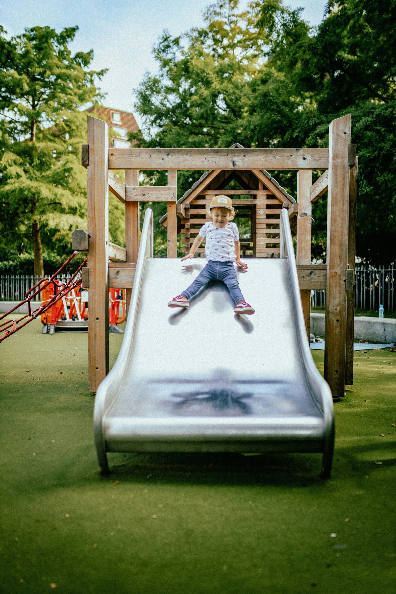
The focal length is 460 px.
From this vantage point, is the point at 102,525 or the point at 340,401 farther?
the point at 340,401

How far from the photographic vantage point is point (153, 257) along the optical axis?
5445mm

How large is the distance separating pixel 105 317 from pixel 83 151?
1755 millimetres

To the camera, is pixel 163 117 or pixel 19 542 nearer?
pixel 19 542

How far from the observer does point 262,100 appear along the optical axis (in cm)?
1557

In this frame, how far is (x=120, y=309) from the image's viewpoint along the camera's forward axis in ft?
49.1

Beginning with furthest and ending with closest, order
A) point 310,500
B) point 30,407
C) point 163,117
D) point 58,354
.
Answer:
point 163,117 → point 58,354 → point 30,407 → point 310,500

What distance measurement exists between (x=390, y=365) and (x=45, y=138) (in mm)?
20766

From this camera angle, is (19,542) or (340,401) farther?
(340,401)

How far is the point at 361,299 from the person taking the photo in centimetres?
1559

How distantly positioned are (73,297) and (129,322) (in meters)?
9.28

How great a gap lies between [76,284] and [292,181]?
13.3m

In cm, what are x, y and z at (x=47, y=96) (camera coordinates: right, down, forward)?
(-741, -987, 2266)

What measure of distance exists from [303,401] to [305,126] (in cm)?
1309

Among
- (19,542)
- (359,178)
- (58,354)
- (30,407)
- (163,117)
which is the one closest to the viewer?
(19,542)

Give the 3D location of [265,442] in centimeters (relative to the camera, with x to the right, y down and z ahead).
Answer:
(40, 84, 268)

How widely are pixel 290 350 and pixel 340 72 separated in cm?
1380

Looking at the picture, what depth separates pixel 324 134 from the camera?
1384cm

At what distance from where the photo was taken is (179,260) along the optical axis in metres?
5.28

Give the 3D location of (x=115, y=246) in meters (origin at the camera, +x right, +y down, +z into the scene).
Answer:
(-0.96, -0.59, 5.39)

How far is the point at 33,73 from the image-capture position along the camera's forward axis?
72.8 ft

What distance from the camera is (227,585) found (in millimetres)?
1791

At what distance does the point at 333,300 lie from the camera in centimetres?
475
